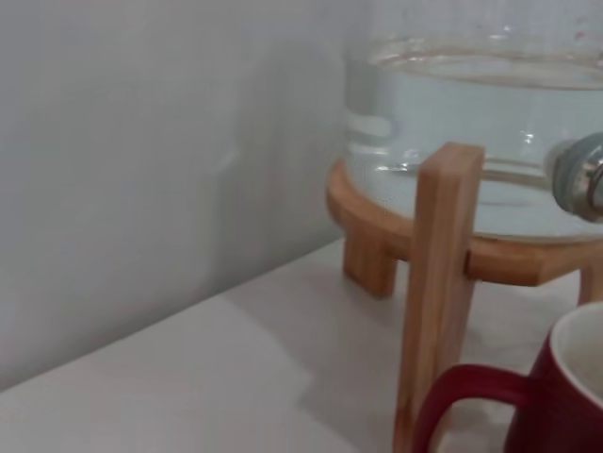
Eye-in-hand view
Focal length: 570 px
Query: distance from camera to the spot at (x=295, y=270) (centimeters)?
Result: 39.9
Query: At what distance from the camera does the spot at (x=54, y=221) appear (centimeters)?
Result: 29.0
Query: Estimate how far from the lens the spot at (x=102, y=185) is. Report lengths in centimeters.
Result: 30.2
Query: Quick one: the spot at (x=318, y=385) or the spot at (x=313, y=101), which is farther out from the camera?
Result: spot at (x=313, y=101)
